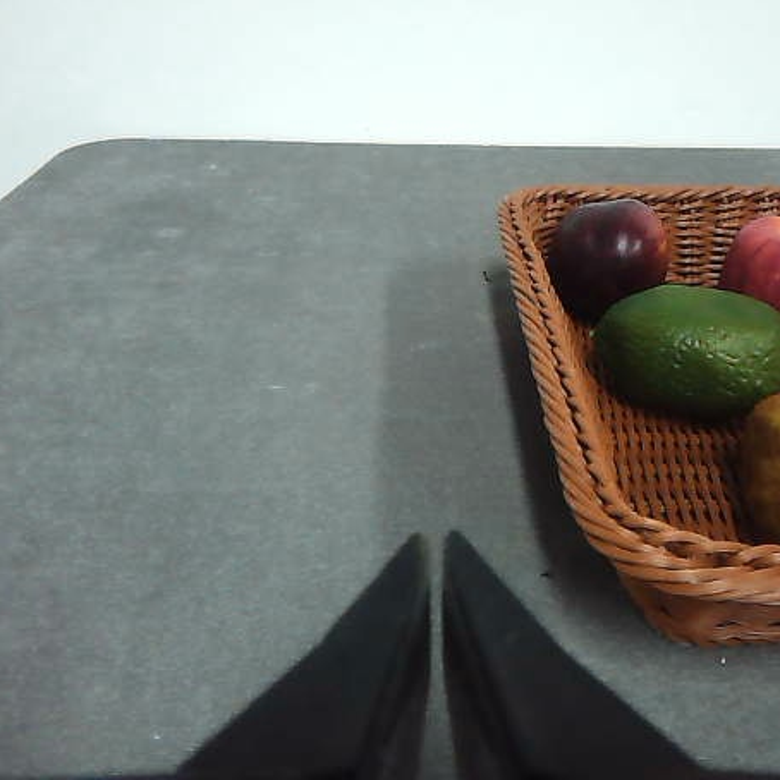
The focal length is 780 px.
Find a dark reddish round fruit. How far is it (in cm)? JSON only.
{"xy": [609, 251], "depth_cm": 38.5}
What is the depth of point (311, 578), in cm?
27.2
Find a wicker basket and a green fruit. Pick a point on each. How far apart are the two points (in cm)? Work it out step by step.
Wicker basket: pixel (648, 478), depth ~ 30.9 cm
Green fruit: pixel (693, 351), depth ~ 31.7 cm
Difference across the image ~ 5.4 cm
Depth difference = 31.7 - 30.9 = 0.8 cm
Straight-line distance = sqrt(difference across the image**2 + depth difference**2) = sqrt(5.4**2 + 0.8**2) = 5.5 cm
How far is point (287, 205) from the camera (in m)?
0.568
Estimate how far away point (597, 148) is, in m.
0.704
